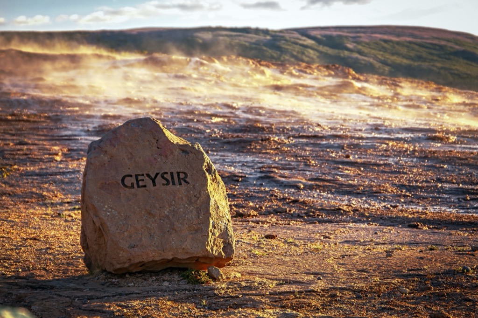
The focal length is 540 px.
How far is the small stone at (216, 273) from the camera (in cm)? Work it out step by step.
Edge pixels: (208, 266), (221, 280)
Physical size ≈ 20.9 cm
Size in the image = √((221 − 208)² + (280 − 266)²) = 19 px
Depth = focal length × physical size ÷ size in the image = 540 × 20.9 ÷ 19 = 594.0 cm
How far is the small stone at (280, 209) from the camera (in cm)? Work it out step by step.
Edge pixels: (272, 210), (288, 210)
Physical size ≈ 31.3 cm
Size in the image = 288 − 272 = 16 px
Depth = focal length × physical size ÷ size in the image = 540 × 31.3 ÷ 16 = 1056.4 cm
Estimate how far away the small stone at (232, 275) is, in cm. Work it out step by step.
Edge pixels: (224, 276), (241, 274)
Physical size ≈ 18.3 cm
Size in the image = √((241 − 224)² + (276 − 274)²) = 17 px
Depth = focal length × physical size ÷ size in the image = 540 × 18.3 ÷ 17 = 581.3 cm
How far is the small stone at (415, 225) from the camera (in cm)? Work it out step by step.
Edge pixels: (407, 225), (423, 225)
Physical size ≈ 28.6 cm
Size in the image = 423 − 407 = 16 px
Depth = focal length × physical size ÷ size in the image = 540 × 28.6 ÷ 16 = 965.2 cm
